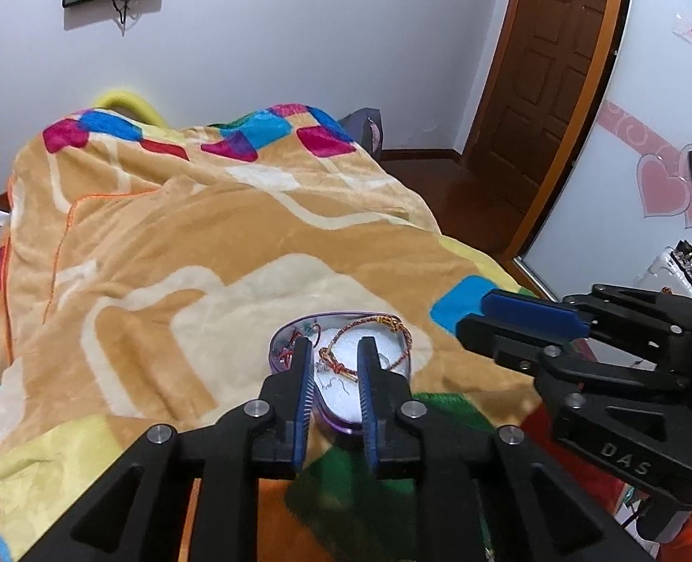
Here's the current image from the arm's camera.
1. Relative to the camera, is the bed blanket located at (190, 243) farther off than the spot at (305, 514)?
yes
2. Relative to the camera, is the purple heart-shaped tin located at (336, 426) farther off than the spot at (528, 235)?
no
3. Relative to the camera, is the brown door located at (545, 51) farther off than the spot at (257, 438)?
yes
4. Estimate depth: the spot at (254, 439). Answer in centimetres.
7.1cm
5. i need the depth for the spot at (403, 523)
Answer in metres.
0.155m
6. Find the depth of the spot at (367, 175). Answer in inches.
25.2in
